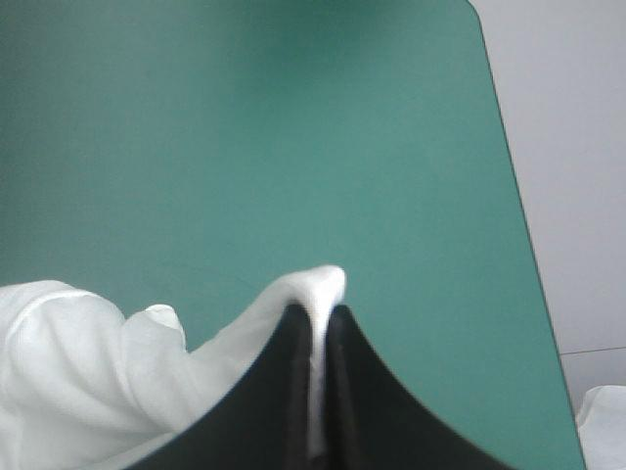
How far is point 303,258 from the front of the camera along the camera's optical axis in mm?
335

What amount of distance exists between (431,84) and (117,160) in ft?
0.892

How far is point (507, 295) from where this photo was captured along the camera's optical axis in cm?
37.7

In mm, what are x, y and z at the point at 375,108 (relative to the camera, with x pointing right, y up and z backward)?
(52, 87, -402)

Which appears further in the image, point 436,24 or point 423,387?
point 436,24

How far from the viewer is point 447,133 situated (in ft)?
1.369

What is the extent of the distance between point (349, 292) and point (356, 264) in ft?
0.069

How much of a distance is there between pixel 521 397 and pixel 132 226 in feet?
0.964

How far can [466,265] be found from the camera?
0.375m

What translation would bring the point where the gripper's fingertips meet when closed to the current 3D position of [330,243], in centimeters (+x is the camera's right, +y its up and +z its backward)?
(1.1, 1.0, -22.3)

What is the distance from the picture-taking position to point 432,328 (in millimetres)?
347

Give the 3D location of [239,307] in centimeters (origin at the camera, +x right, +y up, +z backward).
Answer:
(-4.7, -6.1, -30.9)

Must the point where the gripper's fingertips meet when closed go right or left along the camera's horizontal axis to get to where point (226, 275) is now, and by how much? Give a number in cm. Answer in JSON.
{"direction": "left", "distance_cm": 5.7}

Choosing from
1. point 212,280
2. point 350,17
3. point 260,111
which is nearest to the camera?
point 212,280

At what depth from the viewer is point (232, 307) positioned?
308 mm

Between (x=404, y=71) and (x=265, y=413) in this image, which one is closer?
(x=265, y=413)

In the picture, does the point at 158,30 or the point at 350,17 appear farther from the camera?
the point at 350,17

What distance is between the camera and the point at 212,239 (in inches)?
12.57

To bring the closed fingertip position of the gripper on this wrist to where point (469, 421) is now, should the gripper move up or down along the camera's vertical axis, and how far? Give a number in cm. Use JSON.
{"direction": "down", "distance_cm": 11.0}

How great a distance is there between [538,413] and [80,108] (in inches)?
14.95

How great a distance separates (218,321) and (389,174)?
0.174 m

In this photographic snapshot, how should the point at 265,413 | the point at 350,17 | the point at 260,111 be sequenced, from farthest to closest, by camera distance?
the point at 350,17, the point at 260,111, the point at 265,413

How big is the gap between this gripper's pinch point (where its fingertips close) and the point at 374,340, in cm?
21.9

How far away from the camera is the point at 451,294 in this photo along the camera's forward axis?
36.2 centimetres

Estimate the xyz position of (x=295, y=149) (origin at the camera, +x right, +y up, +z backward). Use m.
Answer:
(-0.013, 0.048, -0.364)

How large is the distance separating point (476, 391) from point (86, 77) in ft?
1.127

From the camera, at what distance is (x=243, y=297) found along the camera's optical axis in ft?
1.025
